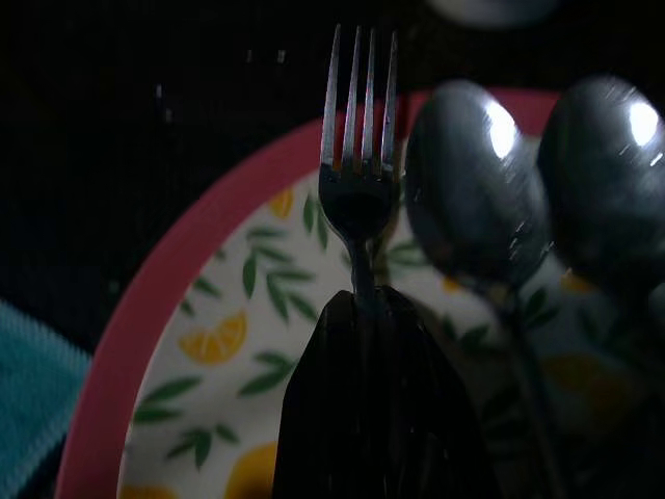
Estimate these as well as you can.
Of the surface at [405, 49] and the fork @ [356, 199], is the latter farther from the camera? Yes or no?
no

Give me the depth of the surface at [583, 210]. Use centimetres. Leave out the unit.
11.3

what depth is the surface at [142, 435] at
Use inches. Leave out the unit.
4.0

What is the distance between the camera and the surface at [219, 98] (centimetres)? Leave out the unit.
18.1

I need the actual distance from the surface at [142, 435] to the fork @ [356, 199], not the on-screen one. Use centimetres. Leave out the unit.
8.4

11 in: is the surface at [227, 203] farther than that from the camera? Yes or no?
no

